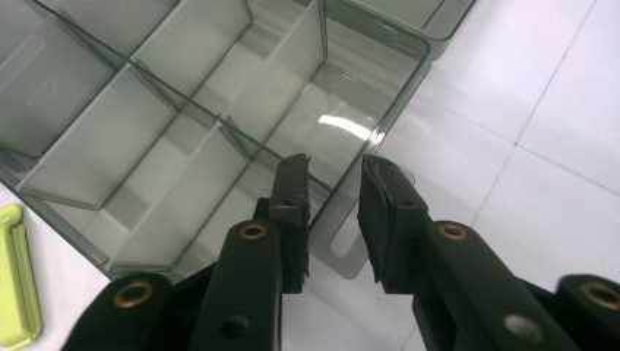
Q: How long would a straight line from point (477,31) to point (152,114) be in inches?
A: 6.5 inches
Q: Is point (556,242) in front of point (152,114), as seen from the camera?
A: yep
Q: At what distance from the camera does point (484,38) appear in inches?
A: 6.2 inches, roughly.
Q: What is the distance between the camera and point (477,31) in inches?
A: It's roughly 6.3 inches from the lens.
Q: Could you estimate how far point (399,255) is from the camera in inches?
A: Approximately 3.0 inches.
Q: Guess how far point (161,72) is from the lens. I need it in inches.
A: The depth is 5.5 inches.
Q: distance camera point (92,242)
I need it in inches.
A: Maybe 5.9 inches.
